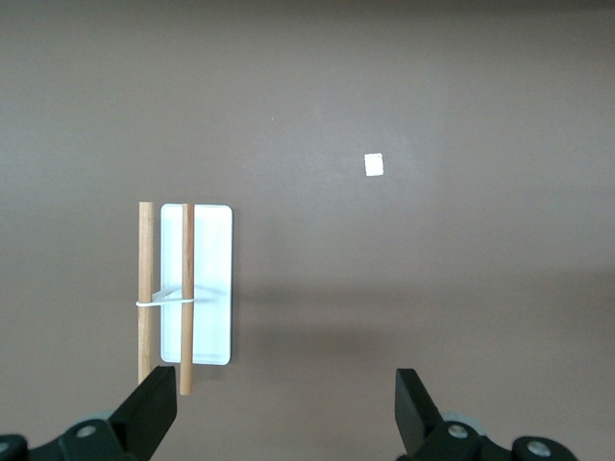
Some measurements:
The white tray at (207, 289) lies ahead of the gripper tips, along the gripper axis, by 388mm.
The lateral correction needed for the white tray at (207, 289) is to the left.
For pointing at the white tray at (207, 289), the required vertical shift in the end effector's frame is down.
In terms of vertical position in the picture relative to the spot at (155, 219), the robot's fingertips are further down.
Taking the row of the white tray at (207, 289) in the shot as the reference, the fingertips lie below it.
